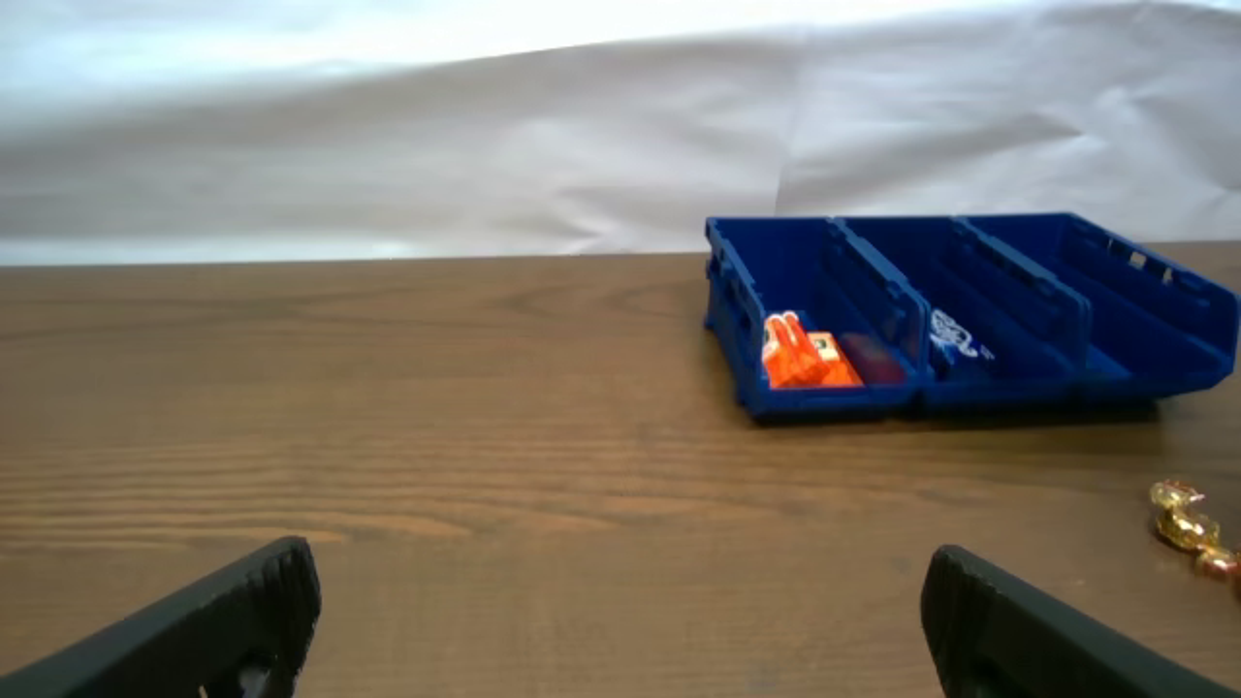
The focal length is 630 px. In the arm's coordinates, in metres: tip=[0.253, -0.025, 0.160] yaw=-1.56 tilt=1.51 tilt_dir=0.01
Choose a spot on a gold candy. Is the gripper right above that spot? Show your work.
Gold candy: pixel (1187, 530)
Where the gripper would land: below the image
Gap right in the image ≈ 0.279 m
Gap up in the image ≈ 0.173 m
Image right, in the arm's axes = (cos(yaw), sin(yaw)) = (cos(-1.56), sin(-1.56)) = (0.011, -1.000)
Image up, in the arm's axes = (-sin(yaw), cos(yaw)) = (1.000, 0.011)
Move = gap right × image right + gap up × image up = 0.279 × (0.011, -1.000) + 0.173 × (1.000, 0.011) = (0.176, -0.277) m
Target = tip + move = (0.253, -0.025) + (0.176, -0.277) = (0.429, -0.302) m
Distance to move = √(0.176² + (-0.277)²) = 0.328 m
Lined up (within 0.02 m)? 0.328 ≥ 0.02, so no
